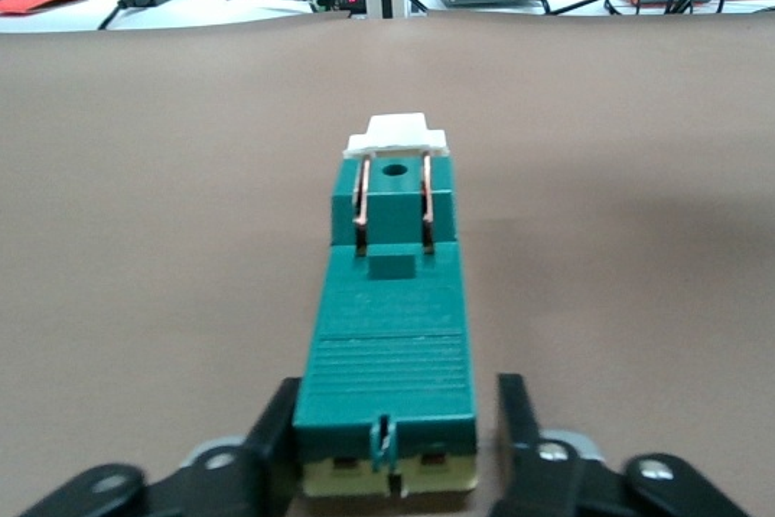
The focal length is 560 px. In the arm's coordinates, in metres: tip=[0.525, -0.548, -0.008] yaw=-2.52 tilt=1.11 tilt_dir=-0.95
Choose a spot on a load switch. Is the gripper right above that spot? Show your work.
Load switch: at (391, 318)
Going straight down, the gripper lands at: (405, 404)
Error right in the picture ~ -0.002 m
Error up in the picture ~ 0.005 m
Picture right, in the arm's axes = (cos(yaw), sin(yaw)) = (cos(-2.52), sin(-2.52)) = (-0.813, -0.582)
Picture up, in the arm's axes = (-sin(yaw), cos(yaw)) = (0.582, -0.813)
Move = error right * picture right + error up * picture up = -0.002 * (-0.813, -0.582) + 0.005 * (0.582, -0.813) = (0.005, -0.003) m
New position = tip + move = (0.525, -0.548) + (0.005, -0.003) = (0.530, -0.551) m
Distance to move = sqrt(0.005**2 + (-0.003)**2) = 0.006 m
Lined up (within 0.02 m)? 0.006 < 0.02, so yes
